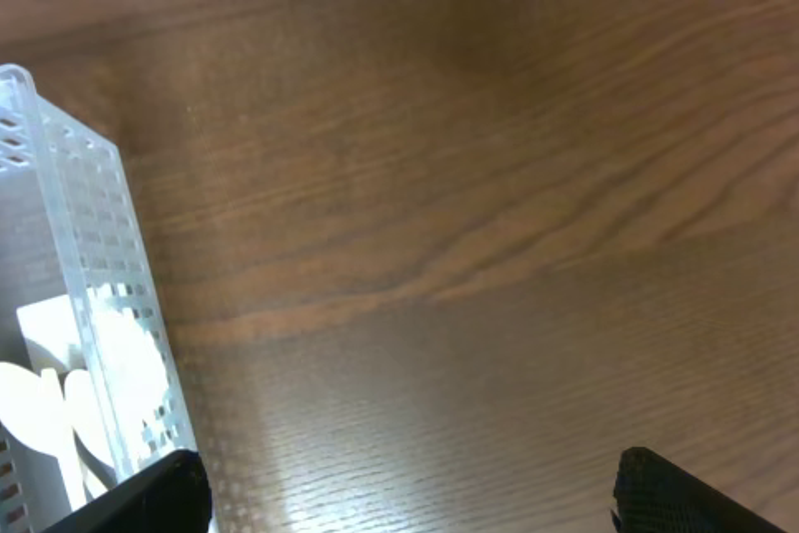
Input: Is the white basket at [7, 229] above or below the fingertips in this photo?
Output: above
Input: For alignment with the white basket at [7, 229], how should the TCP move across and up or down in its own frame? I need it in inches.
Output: 9.5 left / 1.0 down
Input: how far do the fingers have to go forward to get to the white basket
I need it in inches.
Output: 9.3
